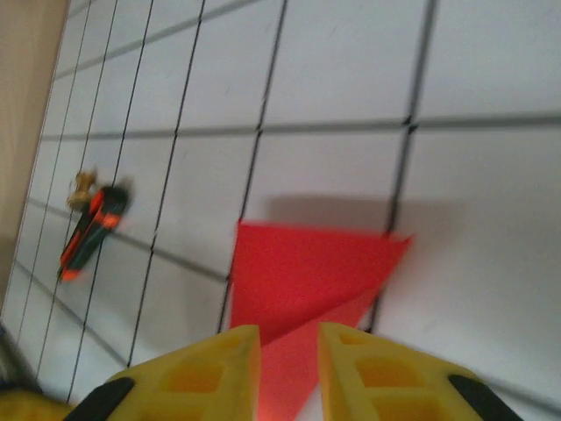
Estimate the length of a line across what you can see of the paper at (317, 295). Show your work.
Real size ≈ 8.3 cm
Edge pixels: (309, 395), (324, 228)
Apparent size = √((324 - 309)² + (395 - 228)²) = 168 px
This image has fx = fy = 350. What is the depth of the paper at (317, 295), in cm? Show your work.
Distance = focal length × real size / apparent size = 350 × 8.3 / 168 = 17.3 cm
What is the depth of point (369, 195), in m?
0.169
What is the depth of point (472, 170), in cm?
14.1
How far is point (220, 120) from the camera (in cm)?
25.5
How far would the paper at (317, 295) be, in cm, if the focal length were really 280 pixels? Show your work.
Distance = focal length × real size / apparent size = 280 × 8.3 / 168 = 13.8 cm
